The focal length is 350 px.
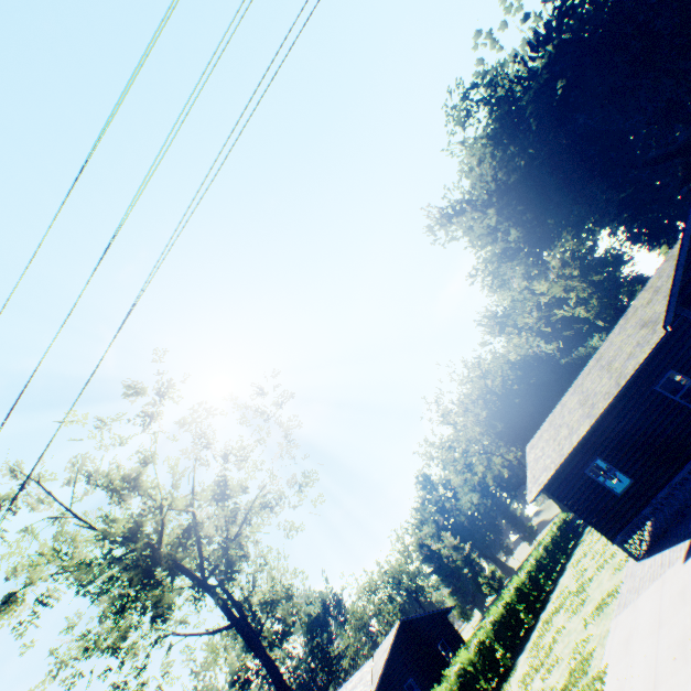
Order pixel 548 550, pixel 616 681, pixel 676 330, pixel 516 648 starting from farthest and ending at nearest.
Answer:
pixel 548 550, pixel 516 648, pixel 676 330, pixel 616 681

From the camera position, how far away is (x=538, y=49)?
31.1 metres

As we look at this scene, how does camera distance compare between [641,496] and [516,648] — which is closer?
[641,496]

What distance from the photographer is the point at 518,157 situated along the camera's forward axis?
37.1 meters

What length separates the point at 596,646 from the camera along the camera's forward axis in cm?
1326

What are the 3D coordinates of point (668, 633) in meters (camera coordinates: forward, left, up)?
(9.70, -8.74, -7.78)

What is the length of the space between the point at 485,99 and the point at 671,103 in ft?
56.4

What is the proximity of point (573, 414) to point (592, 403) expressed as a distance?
70.3 inches

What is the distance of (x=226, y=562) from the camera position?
1655cm

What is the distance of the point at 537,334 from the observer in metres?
54.3

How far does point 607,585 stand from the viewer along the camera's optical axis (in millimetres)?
17371

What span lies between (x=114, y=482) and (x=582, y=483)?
22164 millimetres

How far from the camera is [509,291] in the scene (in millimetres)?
57837

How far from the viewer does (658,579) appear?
12788mm

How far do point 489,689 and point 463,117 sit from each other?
49.8 metres

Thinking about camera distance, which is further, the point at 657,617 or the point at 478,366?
the point at 478,366

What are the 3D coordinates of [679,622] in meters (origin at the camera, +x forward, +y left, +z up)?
(9.62, -8.97, -7.42)

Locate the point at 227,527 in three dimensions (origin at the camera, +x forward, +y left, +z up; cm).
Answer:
(1869, 625, -960)

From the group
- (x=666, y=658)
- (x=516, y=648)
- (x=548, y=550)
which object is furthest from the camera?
(x=548, y=550)

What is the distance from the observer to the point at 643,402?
52.3ft

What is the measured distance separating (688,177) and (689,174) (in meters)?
0.37

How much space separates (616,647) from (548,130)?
127 feet

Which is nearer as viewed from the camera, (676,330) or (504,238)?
(676,330)
